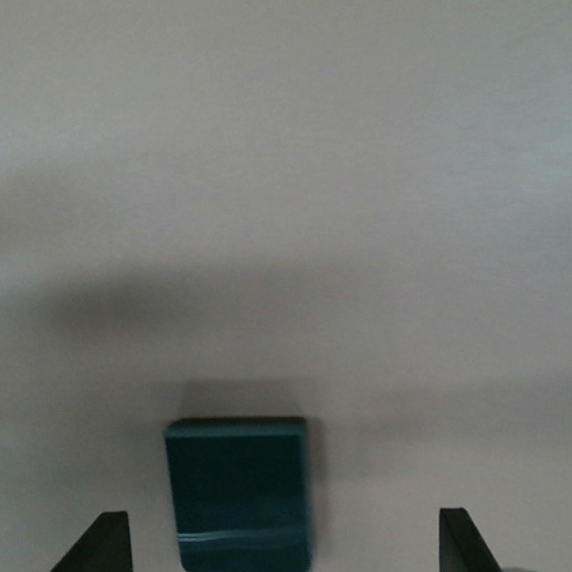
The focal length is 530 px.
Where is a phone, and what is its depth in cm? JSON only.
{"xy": [238, 497], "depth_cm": 26.1}
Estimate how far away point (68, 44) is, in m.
0.246
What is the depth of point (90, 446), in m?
0.283
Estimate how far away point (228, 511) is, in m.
0.263
